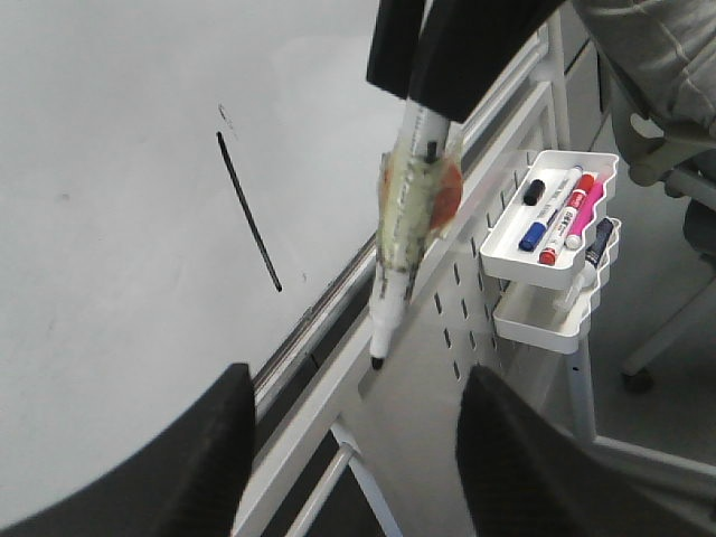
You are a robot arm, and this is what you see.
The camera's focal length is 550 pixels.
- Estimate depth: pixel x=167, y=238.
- 232 mm.
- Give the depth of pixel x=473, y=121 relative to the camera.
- 476 mm.
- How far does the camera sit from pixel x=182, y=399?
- 248 mm.
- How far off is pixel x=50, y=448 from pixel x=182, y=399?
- 57 mm.
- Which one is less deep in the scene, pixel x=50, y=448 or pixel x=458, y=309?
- Pixel x=50, y=448.
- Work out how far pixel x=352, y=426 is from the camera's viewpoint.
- 363 mm.
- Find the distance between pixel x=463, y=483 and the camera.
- 108 mm.
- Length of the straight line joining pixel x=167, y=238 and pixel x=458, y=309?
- 321 mm.
